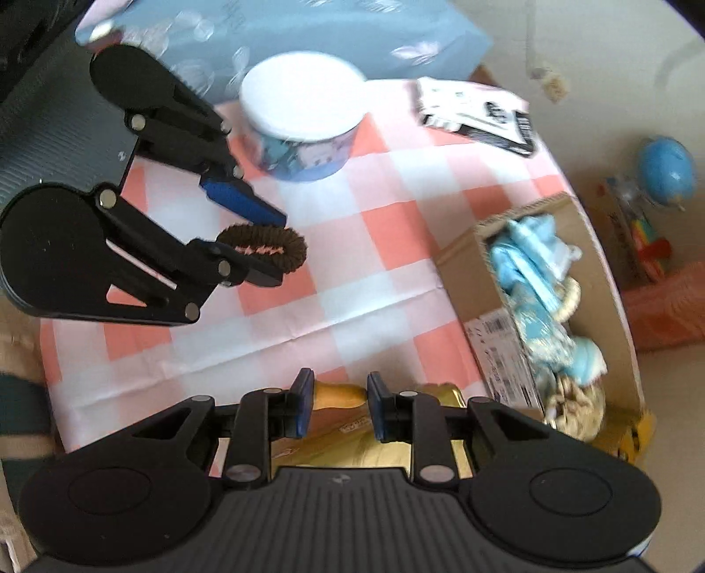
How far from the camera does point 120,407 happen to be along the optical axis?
19.1 cm

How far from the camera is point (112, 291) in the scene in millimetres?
208

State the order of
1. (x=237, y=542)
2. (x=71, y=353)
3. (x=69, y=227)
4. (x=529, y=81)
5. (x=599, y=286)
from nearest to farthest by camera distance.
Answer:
(x=237, y=542) → (x=69, y=227) → (x=71, y=353) → (x=599, y=286) → (x=529, y=81)

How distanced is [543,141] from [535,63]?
1.077 ft

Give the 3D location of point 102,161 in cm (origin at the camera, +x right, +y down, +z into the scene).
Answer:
(-8.9, -5.2, 8.8)

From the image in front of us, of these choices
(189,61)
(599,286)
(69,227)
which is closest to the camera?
(69,227)

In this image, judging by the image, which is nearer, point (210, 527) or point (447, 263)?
point (210, 527)

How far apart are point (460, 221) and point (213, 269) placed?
229 millimetres

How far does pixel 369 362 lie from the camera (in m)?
0.237

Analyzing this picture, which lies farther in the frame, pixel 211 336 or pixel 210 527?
pixel 211 336

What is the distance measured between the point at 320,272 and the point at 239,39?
0.520m

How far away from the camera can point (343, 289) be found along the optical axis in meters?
0.246

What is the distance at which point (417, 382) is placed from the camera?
0.240 metres

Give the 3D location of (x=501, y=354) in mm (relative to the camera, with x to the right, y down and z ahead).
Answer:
(112, 38, 212)

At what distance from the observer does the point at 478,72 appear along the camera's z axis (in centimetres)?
111.7

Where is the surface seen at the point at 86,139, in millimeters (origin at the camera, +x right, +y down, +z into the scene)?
(-95, -60, 82)

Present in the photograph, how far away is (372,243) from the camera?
260mm

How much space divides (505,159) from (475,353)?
0.233 metres

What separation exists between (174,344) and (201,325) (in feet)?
0.081

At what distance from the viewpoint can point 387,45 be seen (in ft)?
1.812

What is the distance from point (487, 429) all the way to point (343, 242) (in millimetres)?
199

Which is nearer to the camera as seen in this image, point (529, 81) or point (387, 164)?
point (387, 164)

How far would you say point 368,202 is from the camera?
269 millimetres
